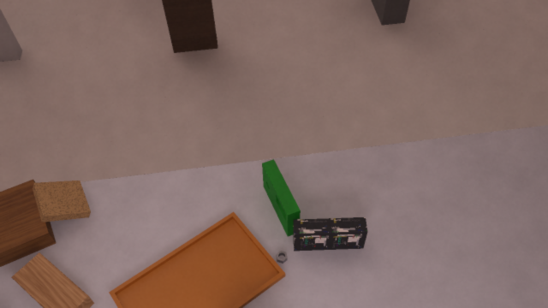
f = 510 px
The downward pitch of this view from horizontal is 52°.
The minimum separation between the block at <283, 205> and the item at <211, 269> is 53 mm.
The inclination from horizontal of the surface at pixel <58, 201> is 30°.
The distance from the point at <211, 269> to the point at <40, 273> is 301 mm.
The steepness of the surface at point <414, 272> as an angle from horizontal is 0°.
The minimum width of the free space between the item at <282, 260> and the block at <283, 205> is 37 mm.
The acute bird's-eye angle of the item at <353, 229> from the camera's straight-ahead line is 90°.
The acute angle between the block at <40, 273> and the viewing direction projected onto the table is 51°.
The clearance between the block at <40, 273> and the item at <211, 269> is 30 mm.
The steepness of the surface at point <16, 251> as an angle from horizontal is 89°.
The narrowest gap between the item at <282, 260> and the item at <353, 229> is 16 mm.
